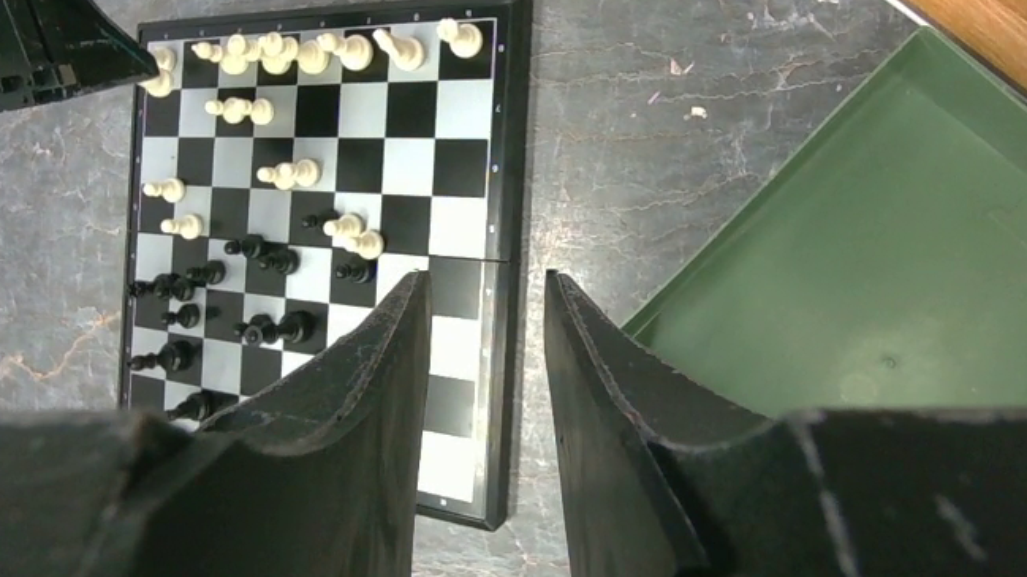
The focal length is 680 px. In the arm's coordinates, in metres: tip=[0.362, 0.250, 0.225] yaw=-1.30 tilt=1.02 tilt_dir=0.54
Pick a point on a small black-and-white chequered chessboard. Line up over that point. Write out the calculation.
Small black-and-white chequered chessboard: pixel (412, 135)
Spot straight below the gripper: (651, 272)
Offset right in the image ≈ -0.126 m
Offset up in the image ≈ 0.076 m
Image right, in the arm's axes = (cos(yaw), sin(yaw)) = (cos(-1.30), sin(-1.30)) = (0.267, -0.964)
Image up, in the arm's axes = (-sin(yaw), cos(yaw)) = (0.964, 0.267)
Move = offset right × image right + offset up × image up = -0.126 × (0.267, -0.964) + 0.076 × (0.964, 0.267) = (0.040, 0.142) m
New position = tip + move = (0.362, 0.250) + (0.040, 0.142) = (0.402, 0.392) m
Distance to move = √(0.040² + 0.142²) = 0.148 m
Already lined up (within 0.02 m)? 0.148 ≥ 0.02, so no
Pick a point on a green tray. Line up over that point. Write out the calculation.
Green tray: pixel (920, 279)
Spot straight below the gripper: (651, 272)
Offset right in the image ≈ 0.116 m
Offset up in the image ≈ -0.003 m
Image right, in the arm's axes = (cos(yaw), sin(yaw)) = (cos(-1.30), sin(-1.30)) = (0.267, -0.964)
Image up, in the arm's axes = (-sin(yaw), cos(yaw)) = (0.964, 0.267)
Move = offset right × image right + offset up × image up = 0.116 × (0.267, -0.964) + (-0.003) × (0.964, 0.267) = (0.028, -0.113) m
New position = tip + move = (0.362, 0.250) + (0.028, -0.113) = (0.390, 0.137) m
Distance to move = √(0.028² + (-0.113)²) = 0.116 m
Already lined up (within 0.02 m)? 0.116 ≥ 0.02, so no
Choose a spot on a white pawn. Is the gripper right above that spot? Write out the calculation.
White pawn: pixel (462, 37)
Spot straight below the gripper: (651, 272)
Offset right in the image ≈ -0.089 m
Offset up in the image ≈ 0.122 m
Image right, in the arm's axes = (cos(yaw), sin(yaw)) = (cos(-1.30), sin(-1.30)) = (0.267, -0.964)
Image up, in the arm's axes = (-sin(yaw), cos(yaw)) = (0.964, 0.267)
Move = offset right × image right + offset up × image up = -0.089 × (0.267, -0.964) + 0.122 × (0.964, 0.267) = (0.094, 0.118) m
New position = tip + move = (0.362, 0.250) + (0.094, 0.118) = (0.456, 0.368) m
Distance to move = √(0.094² + 0.118²) = 0.151 m
Lined up (within 0.02 m)? 0.151 ≥ 0.02, so no
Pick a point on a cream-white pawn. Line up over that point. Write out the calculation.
Cream-white pawn: pixel (402, 48)
Spot straight below the gripper: (651, 272)
Offset right in the image ≈ -0.122 m
Offset up in the image ≈ 0.119 m
Image right, in the arm's axes = (cos(yaw), sin(yaw)) = (cos(-1.30), sin(-1.30)) = (0.267, -0.964)
Image up, in the arm's axes = (-sin(yaw), cos(yaw)) = (0.964, 0.267)
Move = offset right × image right + offset up × image up = -0.122 × (0.267, -0.964) + 0.119 × (0.964, 0.267) = (0.082, 0.149) m
New position = tip + move = (0.362, 0.250) + (0.082, 0.149) = (0.444, 0.399) m
Distance to move = √(0.082² + 0.149²) = 0.170 m
Already lined up (within 0.02 m)? 0.170 ≥ 0.02, so no
